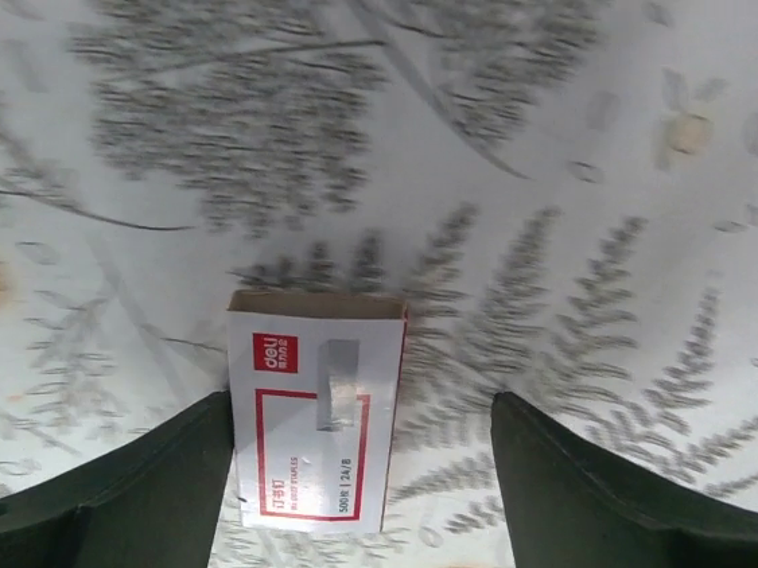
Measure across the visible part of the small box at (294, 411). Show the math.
Physical span ~ 3.9 cm
Opposite edges: (234, 410), (394, 415)
Apparent span = sqrt((394 - 234)**2 + (415 - 410)**2) = 160 px
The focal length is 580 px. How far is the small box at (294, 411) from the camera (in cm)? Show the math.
Distance from the camera = focal length * physical span / apparent span = 580 * 3.9 / 160 = 14.1 cm
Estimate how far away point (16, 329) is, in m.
0.138
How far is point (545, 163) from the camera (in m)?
0.117
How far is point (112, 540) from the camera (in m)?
0.079
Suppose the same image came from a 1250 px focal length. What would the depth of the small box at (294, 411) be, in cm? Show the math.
Distance from the camera = focal length * physical span / apparent span = 1250 * 3.9 / 160 = 30.5 cm
